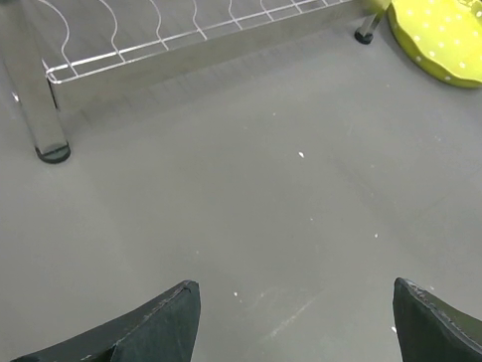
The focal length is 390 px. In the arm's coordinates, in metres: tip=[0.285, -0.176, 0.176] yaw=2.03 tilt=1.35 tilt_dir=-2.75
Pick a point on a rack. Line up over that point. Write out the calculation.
Rack: at (61, 50)
Spot straight below the gripper: (231, 358)
Offset right in the picture ≈ -0.173 m
Offset up in the picture ≈ 0.246 m
Picture right, in the arm's axes = (cos(yaw), sin(yaw)) = (cos(2.03), sin(2.03)) = (-0.443, 0.896)
Picture up, in the arm's axes = (-sin(yaw), cos(yaw)) = (-0.896, -0.443)
Move = offset right × picture right + offset up × picture up = -0.173 × (-0.443, 0.896) + 0.246 × (-0.896, -0.443) = (-0.144, -0.264) m
Target = tip + move = (0.285, -0.176) + (-0.144, -0.264) = (0.141, -0.440) m
Distance to move = √((-0.144)² + (-0.264)²) = 0.301 m
Lined up to begin with (within 0.02 m)? 0.301 ≥ 0.02, so no
